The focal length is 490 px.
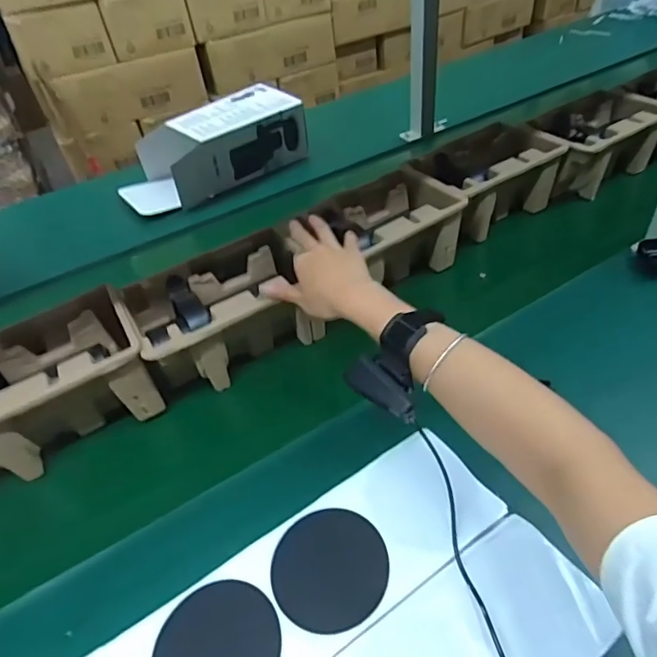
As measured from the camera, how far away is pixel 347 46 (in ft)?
7.177

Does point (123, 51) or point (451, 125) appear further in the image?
point (123, 51)

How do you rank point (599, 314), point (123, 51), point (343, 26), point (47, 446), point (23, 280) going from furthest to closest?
point (343, 26) > point (123, 51) > point (23, 280) > point (599, 314) > point (47, 446)

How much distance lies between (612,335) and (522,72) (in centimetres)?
81.3

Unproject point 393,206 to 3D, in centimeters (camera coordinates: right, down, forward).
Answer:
(9.6, -17.9, 71.2)

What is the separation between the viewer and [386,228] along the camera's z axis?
0.621 metres

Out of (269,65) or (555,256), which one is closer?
(555,256)

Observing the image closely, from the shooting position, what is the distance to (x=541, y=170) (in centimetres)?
74.6

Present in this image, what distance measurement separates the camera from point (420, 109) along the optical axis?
39.42 inches

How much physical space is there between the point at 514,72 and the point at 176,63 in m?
1.091

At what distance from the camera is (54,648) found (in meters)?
0.412

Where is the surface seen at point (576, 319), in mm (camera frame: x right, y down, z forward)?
(383, -14, 743)

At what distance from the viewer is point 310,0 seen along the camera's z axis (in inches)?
67.32

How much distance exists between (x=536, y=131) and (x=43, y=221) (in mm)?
969

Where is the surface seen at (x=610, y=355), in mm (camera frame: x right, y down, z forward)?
(414, 39, 704)

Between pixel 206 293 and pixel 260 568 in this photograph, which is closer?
pixel 260 568

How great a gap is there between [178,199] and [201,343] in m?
0.462

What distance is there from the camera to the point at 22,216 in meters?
1.051

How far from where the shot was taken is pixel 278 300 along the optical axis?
1.786ft

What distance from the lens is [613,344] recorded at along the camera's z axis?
2.315 feet

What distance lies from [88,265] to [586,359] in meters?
0.870

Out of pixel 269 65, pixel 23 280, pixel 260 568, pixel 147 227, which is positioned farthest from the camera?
pixel 269 65

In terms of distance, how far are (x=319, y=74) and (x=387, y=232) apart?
1544 millimetres
